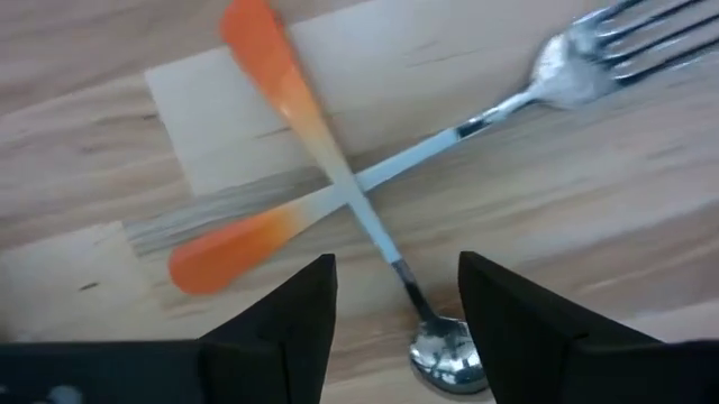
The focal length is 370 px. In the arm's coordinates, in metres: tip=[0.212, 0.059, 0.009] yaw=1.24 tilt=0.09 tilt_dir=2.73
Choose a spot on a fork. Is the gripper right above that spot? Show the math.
Fork: pixel (449, 135)
Going straight down, the gripper lands at: (390, 243)
Error right in the picture ~ 0.020 m
Error up in the picture ~ 0.038 m
Picture right, in the arm's axes = (cos(yaw), sin(yaw)) = (cos(1.24), sin(1.24)) = (0.325, 0.946)
Picture up, in the arm's axes = (-sin(yaw), cos(yaw)) = (-0.946, 0.325)
Move = error right * picture right + error up * picture up = 0.020 * (0.325, 0.946) + 0.038 * (-0.946, 0.325) = (-0.029, 0.031) m
New position = tip + move = (0.212, 0.059) + (-0.029, 0.031) = (0.183, 0.090) m
Length of the move = sqrt((-0.029)**2 + 0.031**2) = 0.042 m
Lined up (within 0.02 m)? 0.042 >= 0.02, so no
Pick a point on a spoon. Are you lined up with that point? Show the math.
Spoon: pixel (338, 168)
Going straight down, the gripper lands at: (390, 243)
Error right in the picture ~ -0.018 m
Error up in the picture ~ 0.027 m
Picture right, in the arm's axes = (cos(yaw), sin(yaw)) = (cos(1.24), sin(1.24)) = (0.325, 0.946)
Picture up, in the arm's axes = (-sin(yaw), cos(yaw)) = (-0.946, 0.325)
Move = error right * picture right + error up * picture up = -0.018 * (0.325, 0.946) + 0.027 * (-0.946, 0.325) = (-0.031, -0.008) m
New position = tip + move = (0.212, 0.059) + (-0.031, -0.008) = (0.181, 0.051) m
Length of the move = sqrt((-0.031)**2 + (-0.008)**2) = 0.032 m
Lined up (within 0.02 m)? 0.032 >= 0.02, so no
